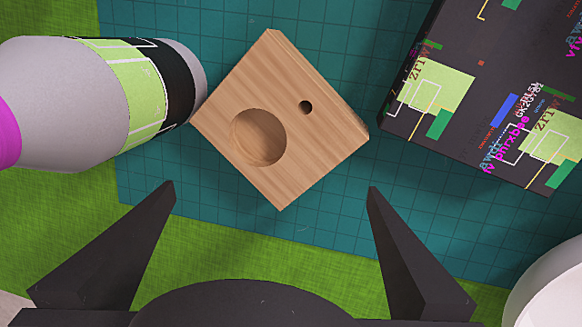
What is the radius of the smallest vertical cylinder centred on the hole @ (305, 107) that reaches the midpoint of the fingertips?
approximately 38 millimetres

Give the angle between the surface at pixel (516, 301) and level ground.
approximately 82°

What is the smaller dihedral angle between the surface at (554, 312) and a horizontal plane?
approximately 0°

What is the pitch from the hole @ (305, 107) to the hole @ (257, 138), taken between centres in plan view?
approximately 31 millimetres

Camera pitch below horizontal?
approximately 66°

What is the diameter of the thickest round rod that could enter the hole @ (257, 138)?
approximately 32 millimetres

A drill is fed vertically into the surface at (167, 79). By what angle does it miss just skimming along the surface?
approximately 0°

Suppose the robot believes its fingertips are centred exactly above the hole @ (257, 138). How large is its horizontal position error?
approximately 23 millimetres

